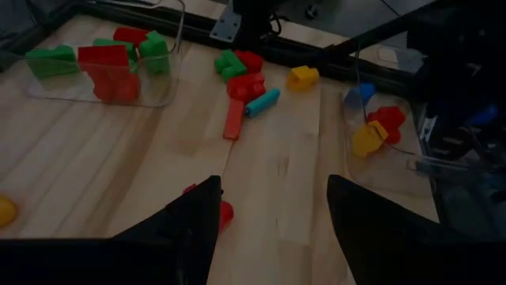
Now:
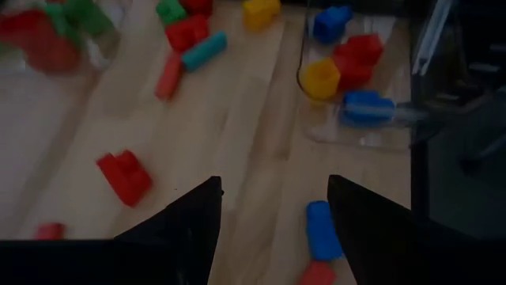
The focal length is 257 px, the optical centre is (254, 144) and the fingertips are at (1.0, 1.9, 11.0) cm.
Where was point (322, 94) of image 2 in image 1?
[372, 148]
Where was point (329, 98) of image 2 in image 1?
[373, 152]
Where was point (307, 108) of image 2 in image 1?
[354, 160]
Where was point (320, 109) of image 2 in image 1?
[364, 161]
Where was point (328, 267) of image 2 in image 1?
out of view
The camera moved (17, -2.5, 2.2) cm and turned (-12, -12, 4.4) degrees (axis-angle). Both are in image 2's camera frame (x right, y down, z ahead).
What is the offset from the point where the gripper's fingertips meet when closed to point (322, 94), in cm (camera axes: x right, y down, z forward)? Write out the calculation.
In image 1: (372, 148)
Lens distortion: small
Without the rotation = (372, 148) rotated by (12, 12, -4.4) degrees = (447, 77)
Parallax in x = 447 − 322 = 125 px
Pixels from centre = 447 − 254 = 193 px
Depth = (focal length × move right − pixels from centre × move ahead) ÷ parallax = (257 × 17 − 193 × 2.2) ÷ 125 = (4369 − 424.6) ÷ 125 = 3944.4 ÷ 125 = 31.6 cm
Right of the camera = (x − centre x) × depth ÷ focal length = (322 − 254) × 31.6 ÷ 257 = 8.4 cm
Down from the camera = (y − centre y) × depth ÷ focal length = (94 − 144) × 31.6 ÷ 257 = -6.1 cm
From the fingertips = (right, down, depth) − fingertips = (8.4, -6.1, 31.6) − (1.0, 1.9, 11.0) = (7.4, -8.0, 20.6) cm
Between the fingers? no
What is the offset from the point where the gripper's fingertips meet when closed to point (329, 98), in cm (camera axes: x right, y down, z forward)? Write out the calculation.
In image 1: (373, 152)
Lens distortion: small
Without the rotation = (373, 152) rotated by (12, 12, -4.4) degrees = (448, 82)
Parallax in x = 448 − 329 = 119 px
Pixels from centre = 448 − 254 = 194 px
Depth = (focal length × move right − pixels from centre × move ahead) ÷ parallax = (257 × 17 − 194 × 2.2) ÷ 119 = (4369 − 426.8) ÷ 119 = 3942.2 ÷ 119 = 33.1 cm
Right of the camera = (x − centre x) × depth ÷ focal length = (329 − 254) × 33.1 ÷ 257 = 9.7 cm
Down from the camera = (y − centre y) × depth ÷ focal length = (98 − 144) × 33.1 ÷ 257 = -5.9 cm
From the fingertips = (right, down, depth) − fingertips = (9.7, -5.9, 33.1) − (1.0, 1.9, 11.0) = (8.7, -7.8, 22.1) cm
Between the fingers? no
